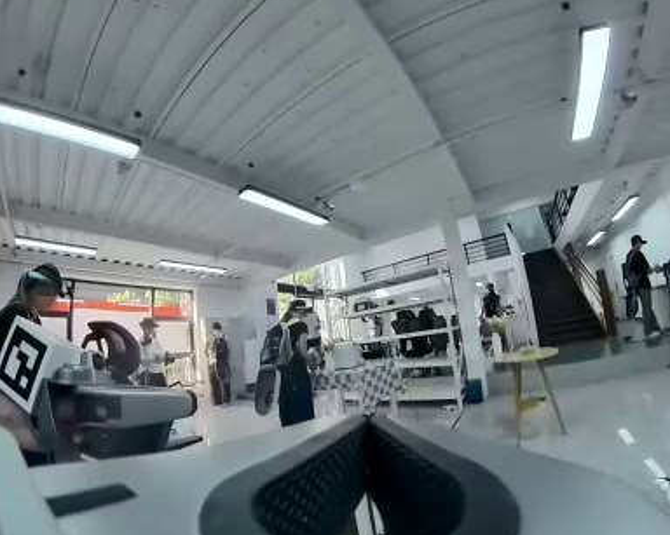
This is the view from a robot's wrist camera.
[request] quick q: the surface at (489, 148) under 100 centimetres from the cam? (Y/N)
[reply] N
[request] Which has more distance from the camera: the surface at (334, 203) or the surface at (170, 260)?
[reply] the surface at (170, 260)
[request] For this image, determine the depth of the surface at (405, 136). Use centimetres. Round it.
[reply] 234 centimetres
